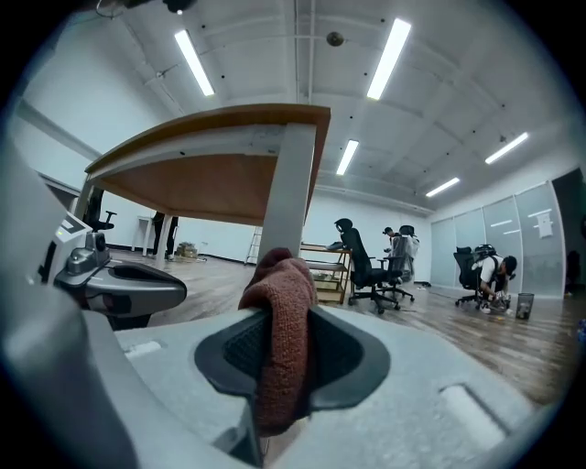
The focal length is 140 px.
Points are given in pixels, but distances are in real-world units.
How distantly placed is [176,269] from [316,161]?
7.925ft

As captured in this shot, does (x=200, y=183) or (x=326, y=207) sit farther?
(x=326, y=207)

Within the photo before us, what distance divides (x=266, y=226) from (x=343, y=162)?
11.333 feet

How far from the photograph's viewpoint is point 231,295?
1.313m

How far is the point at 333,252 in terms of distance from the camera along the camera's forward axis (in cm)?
148.9

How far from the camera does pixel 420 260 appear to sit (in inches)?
154.37

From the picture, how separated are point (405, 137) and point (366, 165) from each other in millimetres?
1489

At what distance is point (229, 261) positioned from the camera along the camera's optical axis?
162.92 inches

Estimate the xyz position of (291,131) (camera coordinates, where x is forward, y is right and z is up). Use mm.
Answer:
(190, -5, 168)

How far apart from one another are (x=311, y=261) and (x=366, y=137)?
3.454 meters

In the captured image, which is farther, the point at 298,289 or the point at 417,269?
the point at 417,269

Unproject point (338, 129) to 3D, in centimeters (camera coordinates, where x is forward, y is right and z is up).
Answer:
(280.9, 106.6, 261.9)

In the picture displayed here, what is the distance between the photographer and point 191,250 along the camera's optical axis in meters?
3.295

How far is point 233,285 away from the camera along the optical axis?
1.692 metres

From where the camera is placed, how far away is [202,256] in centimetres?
379.6

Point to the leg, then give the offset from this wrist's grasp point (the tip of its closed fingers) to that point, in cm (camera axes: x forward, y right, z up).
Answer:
[286, 192], offset (6.8, -0.4, 11.0)

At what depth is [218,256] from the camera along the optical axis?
4.209 m

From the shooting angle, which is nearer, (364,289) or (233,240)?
(364,289)

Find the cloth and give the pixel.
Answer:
[282,339]
